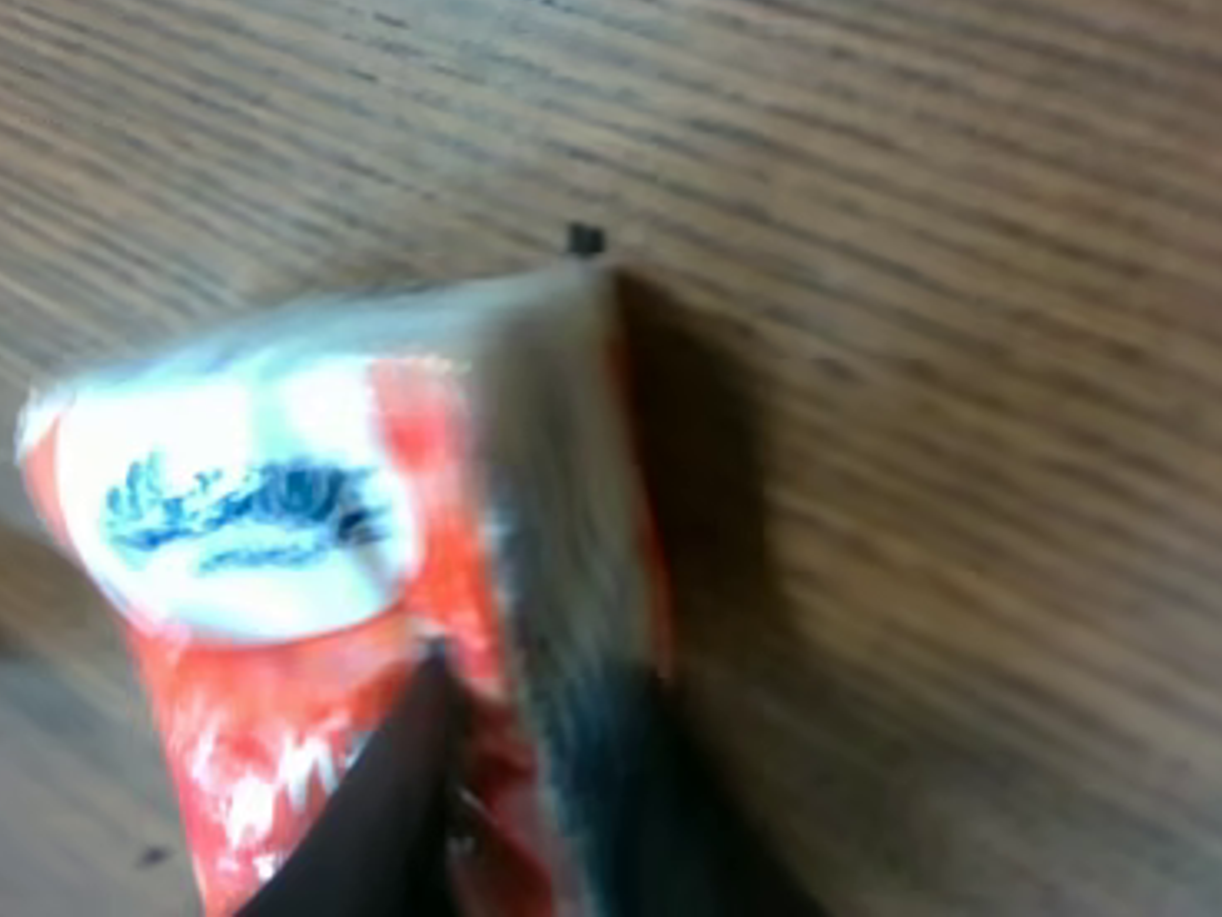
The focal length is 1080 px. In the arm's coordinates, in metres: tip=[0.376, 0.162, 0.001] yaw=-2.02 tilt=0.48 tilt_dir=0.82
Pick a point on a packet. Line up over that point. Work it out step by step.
Packet: at (333, 486)
Where the gripper would land: (538, 711)
Offset right in the image ≈ -0.012 m
Offset up in the image ≈ 0.023 m
Image right, in the arm's axes = (cos(yaw), sin(yaw)) = (cos(-2.02), sin(-2.02)) = (-0.434, -0.901)
Image up, in the arm's axes = (-sin(yaw), cos(yaw)) = (0.901, -0.434)
Move = offset right * image right + offset up * image up = -0.012 * (-0.434, -0.901) + 0.023 * (0.901, -0.434) = (0.026, 0.001) m
New position = tip + move = (0.376, 0.162) + (0.026, 0.001) = (0.402, 0.163) m
Distance to move = sqrt(0.026^2 + 0.001^2) = 0.026 m
Lined up before the move (within 0.02 m)? 0.026 >= 0.02, so no
